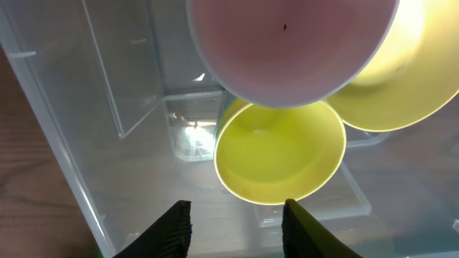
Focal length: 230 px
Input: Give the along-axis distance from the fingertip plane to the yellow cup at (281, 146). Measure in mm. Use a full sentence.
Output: Along the gripper's pointing direction, the yellow cup at (281, 146) lies ahead of the fingertips by 87mm.
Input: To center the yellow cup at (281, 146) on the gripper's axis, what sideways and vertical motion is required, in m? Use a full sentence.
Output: It's 0.04m to the right and 0.02m down in the gripper's frame.
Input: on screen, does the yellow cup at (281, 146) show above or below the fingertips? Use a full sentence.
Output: The yellow cup at (281, 146) appears above the fingertips in the picture.
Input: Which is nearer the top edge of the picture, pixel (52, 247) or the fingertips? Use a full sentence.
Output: The fingertips are closer to the top edge than pixel (52, 247).
